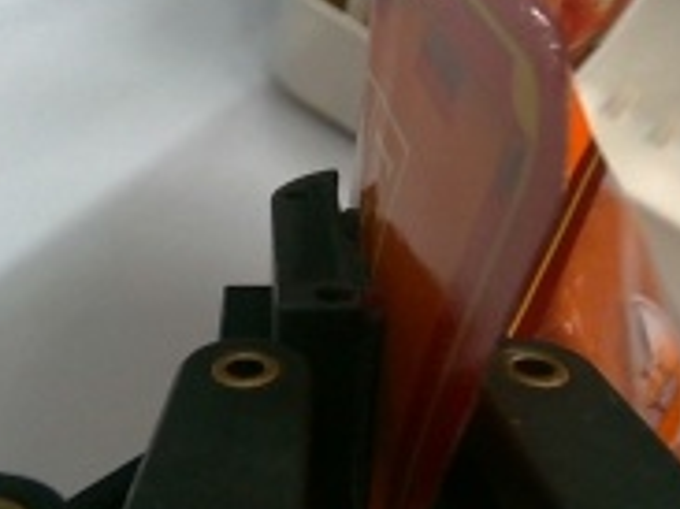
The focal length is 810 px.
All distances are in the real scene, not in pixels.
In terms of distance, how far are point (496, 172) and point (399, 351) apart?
0.92 inches

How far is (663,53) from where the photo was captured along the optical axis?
376 millimetres

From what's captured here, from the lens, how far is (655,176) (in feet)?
1.24

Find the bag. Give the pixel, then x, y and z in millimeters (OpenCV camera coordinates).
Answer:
(466,143), at (10, -9, 68)

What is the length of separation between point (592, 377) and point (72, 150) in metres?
0.23

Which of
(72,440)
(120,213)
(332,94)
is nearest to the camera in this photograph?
(72,440)

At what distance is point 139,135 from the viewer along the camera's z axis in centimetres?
28.6

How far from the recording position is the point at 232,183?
11.30 inches

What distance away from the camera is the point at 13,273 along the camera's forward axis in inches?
9.17

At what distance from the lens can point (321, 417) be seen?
0.271ft

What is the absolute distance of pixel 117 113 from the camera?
0.29 m

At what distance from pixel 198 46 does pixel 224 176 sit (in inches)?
2.97

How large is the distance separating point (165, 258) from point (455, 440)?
0.20m

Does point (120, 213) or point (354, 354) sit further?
point (120, 213)

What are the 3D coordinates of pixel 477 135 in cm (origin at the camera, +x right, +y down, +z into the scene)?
(1.1, -1.0, 6.6)

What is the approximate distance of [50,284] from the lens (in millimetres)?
235

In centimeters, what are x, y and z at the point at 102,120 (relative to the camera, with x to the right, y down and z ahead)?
(-8.7, -4.9, 28.4)
